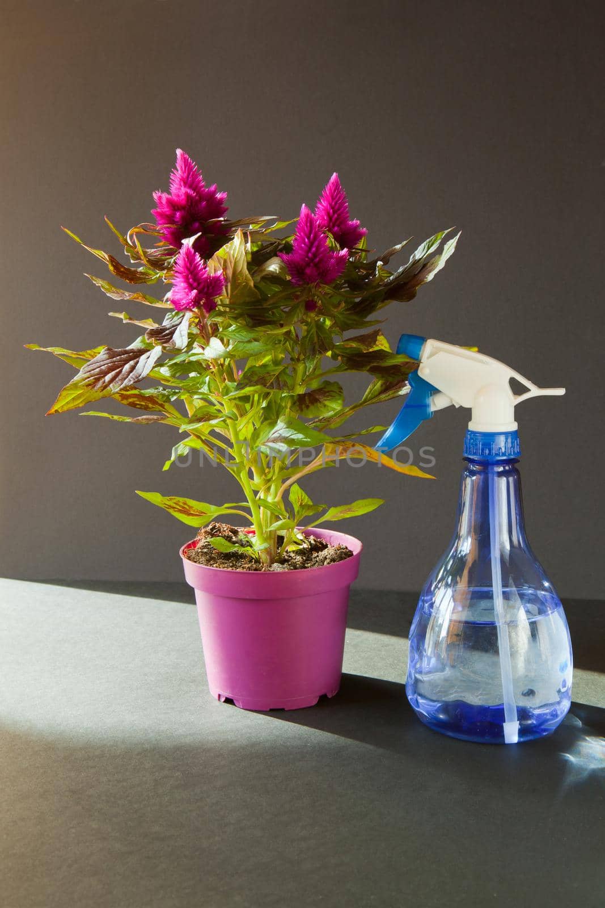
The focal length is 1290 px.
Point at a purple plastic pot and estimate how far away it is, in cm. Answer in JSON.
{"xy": [275, 629], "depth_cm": 76.4}
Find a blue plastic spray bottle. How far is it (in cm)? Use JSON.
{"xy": [482, 570], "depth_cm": 72.7}
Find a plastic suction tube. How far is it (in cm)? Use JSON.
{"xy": [502, 617], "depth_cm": 71.9}
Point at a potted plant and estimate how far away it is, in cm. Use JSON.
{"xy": [259, 413], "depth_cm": 76.0}
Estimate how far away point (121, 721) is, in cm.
77.4
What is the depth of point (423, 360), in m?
0.738
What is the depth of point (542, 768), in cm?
70.8
